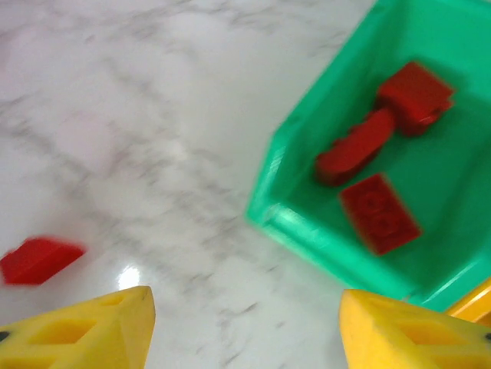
Operator: Viewing the camera frame correctly, on which side of the gripper is the red lego at (40, 259), right or left?
Robot: left
Operator: Facing the same way as the lens, would the green bin at (445, 169) be off to your right or left?
Robot: right
